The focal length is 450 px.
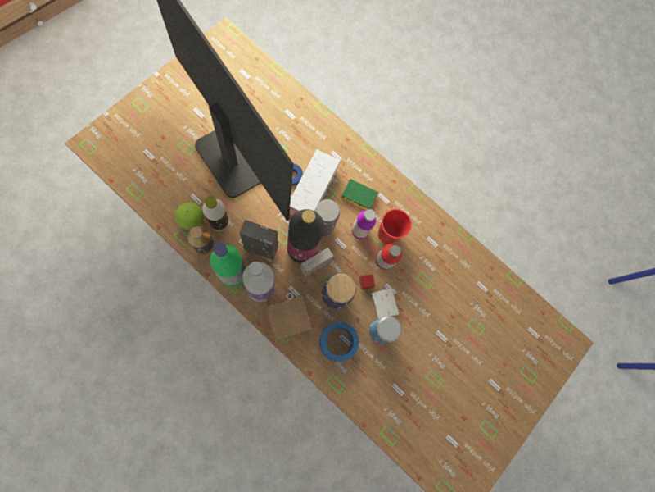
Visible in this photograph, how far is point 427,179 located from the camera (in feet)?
6.999

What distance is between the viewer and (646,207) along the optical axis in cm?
222.1

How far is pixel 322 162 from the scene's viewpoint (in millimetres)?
1325

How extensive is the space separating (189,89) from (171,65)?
0.104 meters

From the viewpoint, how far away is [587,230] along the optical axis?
2156 mm

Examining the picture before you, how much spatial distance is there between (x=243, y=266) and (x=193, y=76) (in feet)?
1.726

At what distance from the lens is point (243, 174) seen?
4.452ft

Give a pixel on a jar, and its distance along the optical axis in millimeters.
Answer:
(338, 291), 1186 millimeters

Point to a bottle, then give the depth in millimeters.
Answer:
[259, 281], 1063 millimeters

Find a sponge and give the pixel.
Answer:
(359, 194)

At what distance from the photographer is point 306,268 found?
1.245m

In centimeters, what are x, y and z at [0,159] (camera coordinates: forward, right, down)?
(194.2, -141.1, -37.3)

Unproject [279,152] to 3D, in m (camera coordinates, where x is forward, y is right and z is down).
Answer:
(0.863, -0.092, -0.180)

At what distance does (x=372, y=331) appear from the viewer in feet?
4.043

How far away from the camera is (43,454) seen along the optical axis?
1.688 metres

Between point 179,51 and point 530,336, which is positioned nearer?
point 179,51

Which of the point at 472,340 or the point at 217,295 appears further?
the point at 217,295

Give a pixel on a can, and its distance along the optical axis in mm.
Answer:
(386, 330), 1175 mm

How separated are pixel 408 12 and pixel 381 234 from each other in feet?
5.285

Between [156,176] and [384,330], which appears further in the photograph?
[156,176]

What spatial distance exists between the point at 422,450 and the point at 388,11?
82.53 inches
